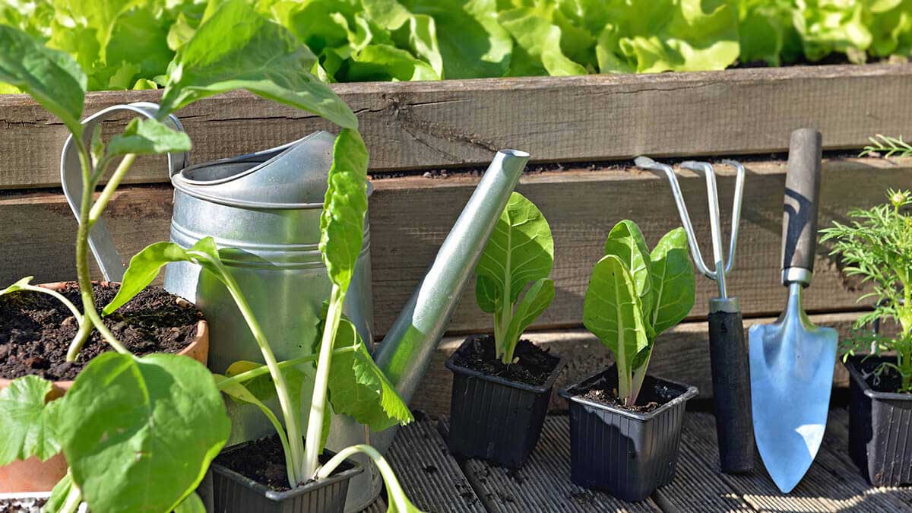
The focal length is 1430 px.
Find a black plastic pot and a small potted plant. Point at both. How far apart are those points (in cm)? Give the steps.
Black plastic pot: at (624, 438), depth ≈ 103.2 cm
Small potted plant: at (625, 390), depth ≈ 106.5 cm
Offset across the image ≈ 3.2 cm
Depth offset = 106.5 - 103.2 = 3.3 cm
Distance = √(offset across the image² + depth offset²) = √(3.2² + 3.3²) = 4.6 cm
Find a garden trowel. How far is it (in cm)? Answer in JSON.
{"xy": [793, 337], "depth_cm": 113.0}
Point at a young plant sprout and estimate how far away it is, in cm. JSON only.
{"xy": [638, 299], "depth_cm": 103.0}
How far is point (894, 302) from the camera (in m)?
1.100
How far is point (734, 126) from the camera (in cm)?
117.3
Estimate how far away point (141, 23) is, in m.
1.152
